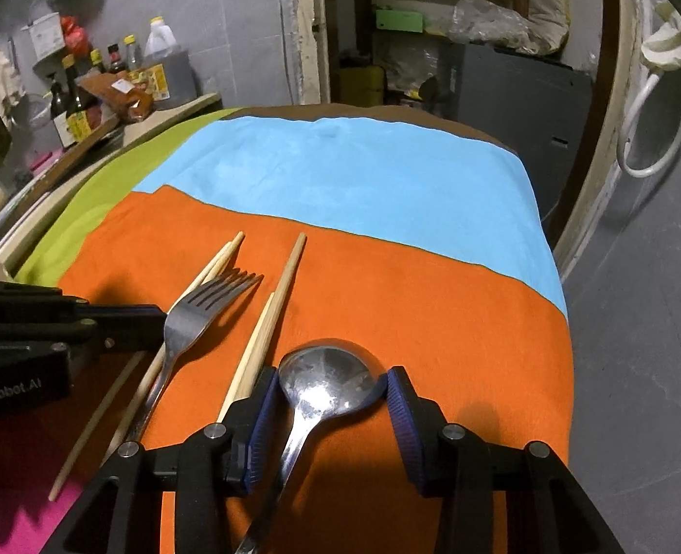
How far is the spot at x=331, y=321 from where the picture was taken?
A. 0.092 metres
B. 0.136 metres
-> B.
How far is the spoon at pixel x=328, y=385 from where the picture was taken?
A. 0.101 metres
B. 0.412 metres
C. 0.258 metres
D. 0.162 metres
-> A.
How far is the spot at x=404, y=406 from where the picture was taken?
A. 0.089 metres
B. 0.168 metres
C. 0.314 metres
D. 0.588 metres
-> A.
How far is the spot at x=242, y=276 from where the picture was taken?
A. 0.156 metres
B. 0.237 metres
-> A.
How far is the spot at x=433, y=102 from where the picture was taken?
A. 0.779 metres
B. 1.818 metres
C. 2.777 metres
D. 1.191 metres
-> D.
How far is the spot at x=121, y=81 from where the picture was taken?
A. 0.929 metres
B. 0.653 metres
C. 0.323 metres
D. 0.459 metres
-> D.
